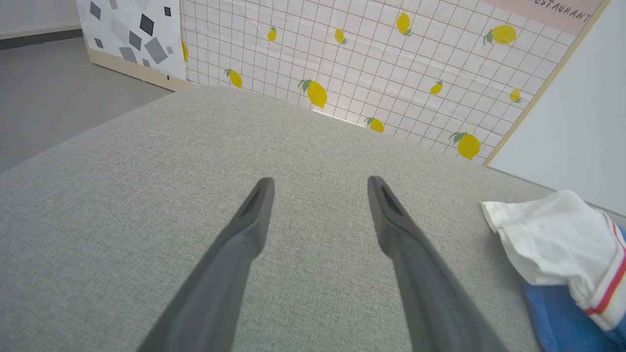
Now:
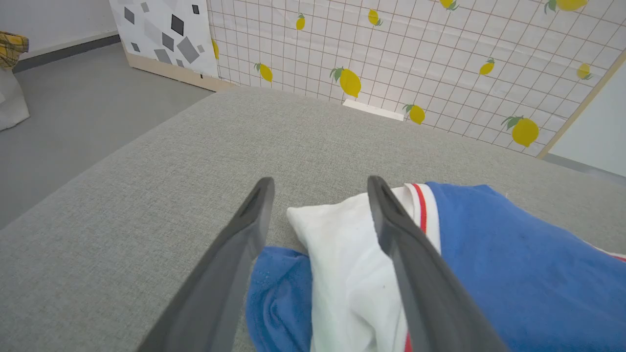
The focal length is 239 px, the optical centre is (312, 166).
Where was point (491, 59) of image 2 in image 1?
[439, 81]
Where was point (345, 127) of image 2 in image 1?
[308, 126]
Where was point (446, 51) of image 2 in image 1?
[402, 71]
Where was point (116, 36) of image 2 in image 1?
[78, 30]
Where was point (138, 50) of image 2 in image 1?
[101, 46]
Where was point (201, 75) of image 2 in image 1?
[168, 76]
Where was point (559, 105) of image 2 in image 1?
[496, 124]
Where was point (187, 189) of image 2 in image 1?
[154, 168]
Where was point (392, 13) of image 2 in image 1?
[356, 34]
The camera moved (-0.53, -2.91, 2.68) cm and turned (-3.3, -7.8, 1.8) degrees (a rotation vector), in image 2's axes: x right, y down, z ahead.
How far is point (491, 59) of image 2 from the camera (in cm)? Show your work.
Match in image 1: (439, 81)
Lens distortion: small
Corrected for the turn = (439, 81) rotated by (3.3, 7.8, -1.8) degrees = (485, 52)
Shift in y = 52 - 59 = -7 px, too small to triangulate
Depth by eye ≈ 66.4 cm
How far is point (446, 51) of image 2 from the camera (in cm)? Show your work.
Match in image 1: (402, 71)
Lens distortion: small
Corrected for the turn = (402, 71) rotated by (3.3, 7.8, -1.8) degrees = (441, 44)
Shift in y = 44 - 51 = -7 px, too small to triangulate
Depth by eye ≈ 69.0 cm
